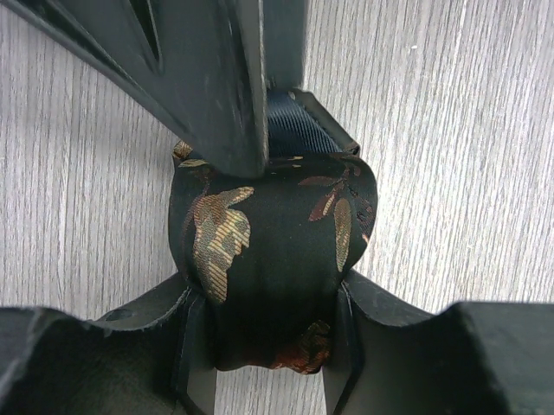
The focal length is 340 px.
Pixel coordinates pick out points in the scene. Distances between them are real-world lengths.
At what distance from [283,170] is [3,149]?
13.9 centimetres

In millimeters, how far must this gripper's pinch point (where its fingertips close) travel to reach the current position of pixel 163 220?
51

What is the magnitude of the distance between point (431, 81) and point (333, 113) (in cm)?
4.6

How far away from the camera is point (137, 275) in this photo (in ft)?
0.52

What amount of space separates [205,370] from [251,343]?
15 millimetres

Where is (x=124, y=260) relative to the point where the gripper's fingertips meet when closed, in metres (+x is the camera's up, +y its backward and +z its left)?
(-0.006, -0.008, 0.068)

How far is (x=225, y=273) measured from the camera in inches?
3.55

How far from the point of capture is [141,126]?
0.15 metres

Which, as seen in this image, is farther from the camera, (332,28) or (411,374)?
(332,28)

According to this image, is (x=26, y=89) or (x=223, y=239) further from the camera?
(x=26, y=89)

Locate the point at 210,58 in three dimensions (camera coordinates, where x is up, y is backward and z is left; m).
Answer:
(0.033, -0.074, 0.015)

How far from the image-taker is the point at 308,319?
0.10 metres

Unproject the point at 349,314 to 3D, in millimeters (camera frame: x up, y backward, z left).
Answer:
(-23, -73, -15)

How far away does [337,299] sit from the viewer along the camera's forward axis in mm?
84

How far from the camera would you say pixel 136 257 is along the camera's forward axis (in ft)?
0.51

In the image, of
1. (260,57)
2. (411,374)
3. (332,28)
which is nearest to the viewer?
(411,374)

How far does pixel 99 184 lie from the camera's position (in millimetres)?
154

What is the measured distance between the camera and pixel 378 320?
0.06 metres

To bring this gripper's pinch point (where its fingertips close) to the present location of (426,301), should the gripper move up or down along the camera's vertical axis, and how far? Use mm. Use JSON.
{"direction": "down", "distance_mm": 25}

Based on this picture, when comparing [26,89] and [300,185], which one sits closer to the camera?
[300,185]

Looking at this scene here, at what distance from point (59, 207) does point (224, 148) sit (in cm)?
11.0

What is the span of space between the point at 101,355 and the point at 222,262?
0.05 metres

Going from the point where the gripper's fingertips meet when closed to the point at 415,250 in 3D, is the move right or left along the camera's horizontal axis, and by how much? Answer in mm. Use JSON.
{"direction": "right", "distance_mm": 67}

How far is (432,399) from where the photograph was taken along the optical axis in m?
0.04

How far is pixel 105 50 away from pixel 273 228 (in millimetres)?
59

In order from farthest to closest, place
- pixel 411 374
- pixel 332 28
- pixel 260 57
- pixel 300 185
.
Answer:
pixel 332 28 > pixel 300 185 > pixel 260 57 > pixel 411 374

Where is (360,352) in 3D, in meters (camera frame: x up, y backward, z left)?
(-0.026, -0.060, -0.015)
